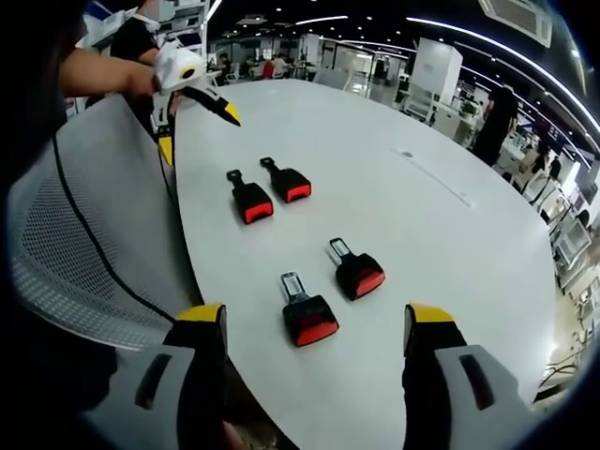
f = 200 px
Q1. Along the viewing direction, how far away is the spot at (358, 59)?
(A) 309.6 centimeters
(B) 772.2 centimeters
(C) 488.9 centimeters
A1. (A) 309.6 centimeters

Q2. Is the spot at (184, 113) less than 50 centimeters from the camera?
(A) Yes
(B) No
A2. (B) No

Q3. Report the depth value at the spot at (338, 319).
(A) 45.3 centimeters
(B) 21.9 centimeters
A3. (B) 21.9 centimeters

